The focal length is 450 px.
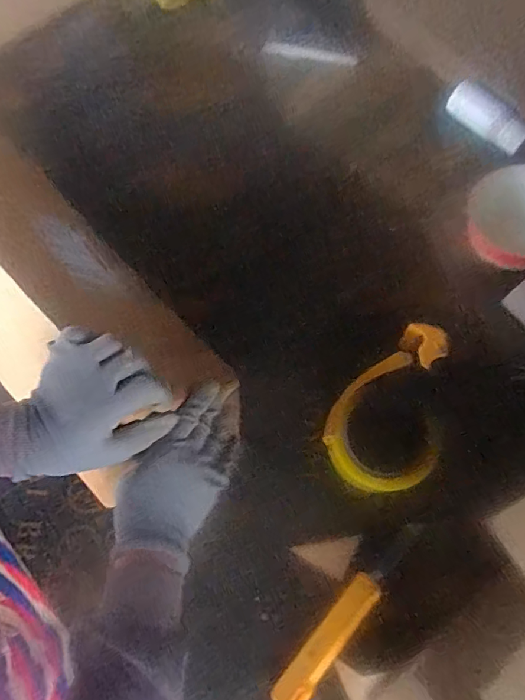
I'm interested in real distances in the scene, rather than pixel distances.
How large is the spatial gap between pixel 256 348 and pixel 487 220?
0.387 m

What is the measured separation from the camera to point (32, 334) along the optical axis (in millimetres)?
576

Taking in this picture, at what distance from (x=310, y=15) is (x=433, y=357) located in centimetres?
56.7

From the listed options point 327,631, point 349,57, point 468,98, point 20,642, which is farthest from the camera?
point 349,57

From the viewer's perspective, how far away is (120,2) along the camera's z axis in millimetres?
740

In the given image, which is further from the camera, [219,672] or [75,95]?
[75,95]

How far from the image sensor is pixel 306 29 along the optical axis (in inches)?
28.29

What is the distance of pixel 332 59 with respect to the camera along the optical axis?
0.729 m

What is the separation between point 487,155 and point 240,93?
0.399m

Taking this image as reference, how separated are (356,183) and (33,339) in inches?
20.54

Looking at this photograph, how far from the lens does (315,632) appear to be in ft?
1.423

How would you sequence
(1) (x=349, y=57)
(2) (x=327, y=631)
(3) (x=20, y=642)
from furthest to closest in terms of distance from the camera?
(1) (x=349, y=57), (3) (x=20, y=642), (2) (x=327, y=631)

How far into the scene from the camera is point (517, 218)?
573 millimetres

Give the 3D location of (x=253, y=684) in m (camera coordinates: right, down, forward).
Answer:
(-0.009, 0.338, 0.433)

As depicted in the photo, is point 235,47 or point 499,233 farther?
point 235,47

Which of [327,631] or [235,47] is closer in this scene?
[327,631]

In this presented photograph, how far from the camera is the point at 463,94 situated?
0.642 meters

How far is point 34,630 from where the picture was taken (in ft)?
2.037

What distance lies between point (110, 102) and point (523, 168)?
0.638 m

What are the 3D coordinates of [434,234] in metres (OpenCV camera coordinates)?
(0.241, -0.159, 0.643)

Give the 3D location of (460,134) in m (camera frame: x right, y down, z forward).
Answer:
(0.276, -0.295, 0.648)

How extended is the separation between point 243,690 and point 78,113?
33.77 inches

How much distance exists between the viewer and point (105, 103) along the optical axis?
2.588ft
